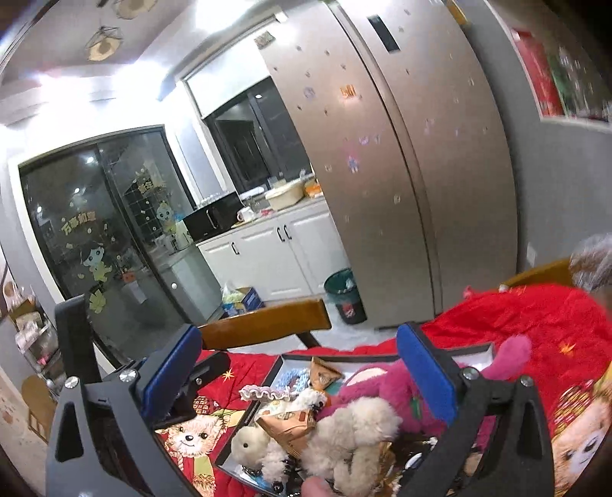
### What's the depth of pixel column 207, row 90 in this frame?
Approximately 65.0 inches

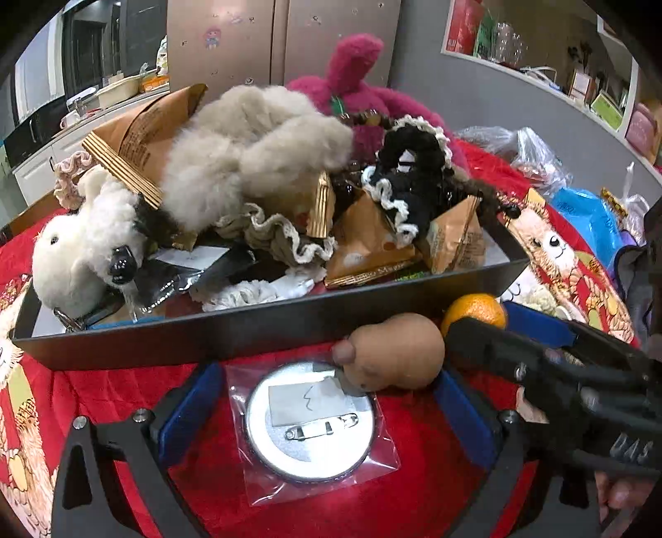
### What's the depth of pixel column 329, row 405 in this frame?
Approximately 3.9 inches

